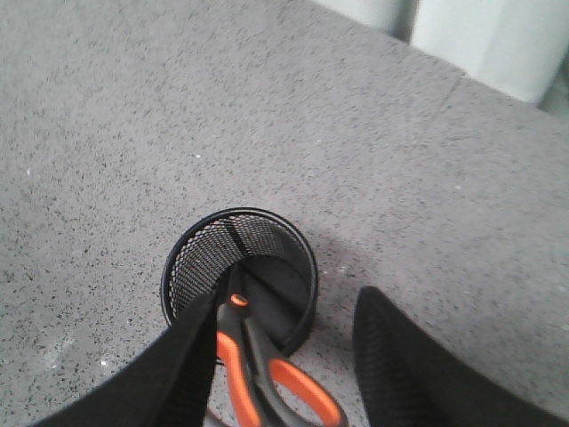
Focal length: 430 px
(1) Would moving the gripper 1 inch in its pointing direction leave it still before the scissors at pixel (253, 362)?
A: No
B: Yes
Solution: B
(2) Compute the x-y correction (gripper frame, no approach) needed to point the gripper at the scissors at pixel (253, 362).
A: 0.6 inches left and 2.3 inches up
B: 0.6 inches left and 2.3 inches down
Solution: B
